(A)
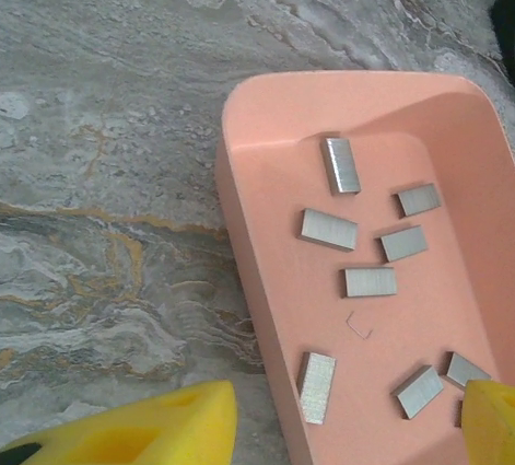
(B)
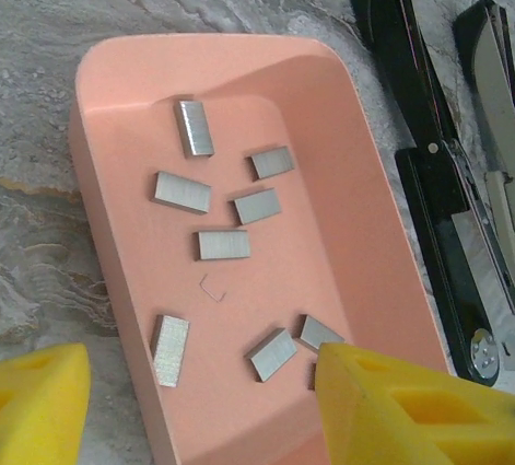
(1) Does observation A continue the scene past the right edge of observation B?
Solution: No.
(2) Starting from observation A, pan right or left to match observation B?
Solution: Right.
